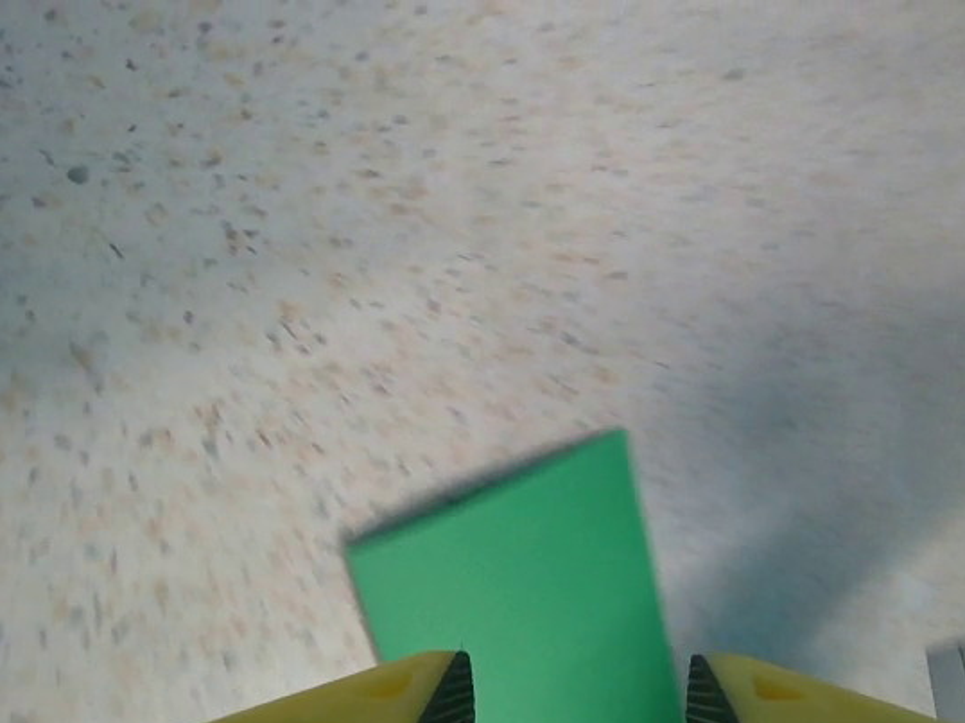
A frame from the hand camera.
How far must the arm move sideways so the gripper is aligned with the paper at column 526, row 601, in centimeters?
1.6 cm to the left.
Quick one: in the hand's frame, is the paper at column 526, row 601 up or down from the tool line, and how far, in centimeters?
6.3 cm down.
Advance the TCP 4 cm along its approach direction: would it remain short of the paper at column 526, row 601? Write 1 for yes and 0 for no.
1
